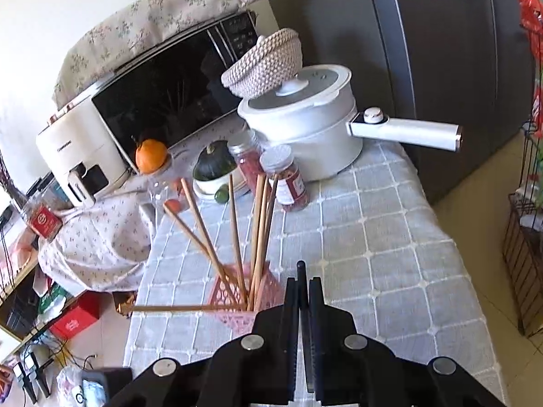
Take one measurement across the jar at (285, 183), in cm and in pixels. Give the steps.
Real span ≈ 12.5 cm
Opposite edges: (272, 147), (296, 210)
Apparent span = √((296 − 272)² + (210 − 147)²) = 67 px
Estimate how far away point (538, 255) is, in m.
0.393
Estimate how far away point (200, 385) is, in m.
0.067
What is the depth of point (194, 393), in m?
0.065
